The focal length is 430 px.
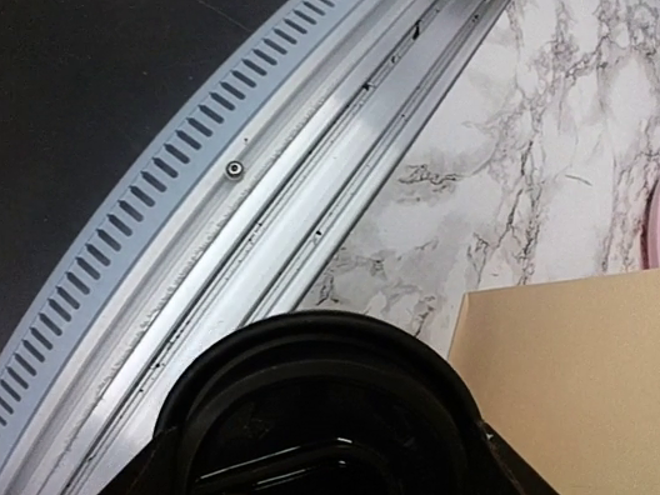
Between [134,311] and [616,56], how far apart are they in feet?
1.501

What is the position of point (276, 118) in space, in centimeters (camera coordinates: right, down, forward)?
(-3.2, -7.9, 25.4)

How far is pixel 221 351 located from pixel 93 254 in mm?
171

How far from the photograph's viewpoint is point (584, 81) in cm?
30.9

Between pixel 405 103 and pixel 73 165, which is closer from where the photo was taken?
pixel 73 165

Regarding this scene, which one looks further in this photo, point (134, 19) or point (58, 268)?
point (134, 19)

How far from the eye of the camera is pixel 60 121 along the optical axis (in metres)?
0.229

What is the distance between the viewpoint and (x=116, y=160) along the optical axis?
23.4 cm

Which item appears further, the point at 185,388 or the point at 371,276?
the point at 371,276

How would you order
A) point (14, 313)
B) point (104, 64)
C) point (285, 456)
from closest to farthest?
point (285, 456) → point (14, 313) → point (104, 64)

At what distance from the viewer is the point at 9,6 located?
228mm

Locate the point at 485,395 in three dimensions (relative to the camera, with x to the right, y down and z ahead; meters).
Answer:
(0.078, 0.074, 0.199)

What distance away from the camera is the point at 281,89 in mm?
258

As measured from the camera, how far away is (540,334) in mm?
176

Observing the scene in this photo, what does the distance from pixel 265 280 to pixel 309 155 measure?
0.079m

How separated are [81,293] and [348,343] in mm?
192

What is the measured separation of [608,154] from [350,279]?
0.245 meters

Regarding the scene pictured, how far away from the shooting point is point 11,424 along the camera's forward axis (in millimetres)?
200

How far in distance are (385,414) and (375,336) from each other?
1.8 centimetres

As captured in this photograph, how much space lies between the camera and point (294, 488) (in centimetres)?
8.6

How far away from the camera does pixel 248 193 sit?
0.244 m

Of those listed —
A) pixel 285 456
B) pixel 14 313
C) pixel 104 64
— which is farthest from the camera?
pixel 104 64

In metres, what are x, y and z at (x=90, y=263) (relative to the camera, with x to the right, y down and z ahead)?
(-0.138, 0.010, 0.223)
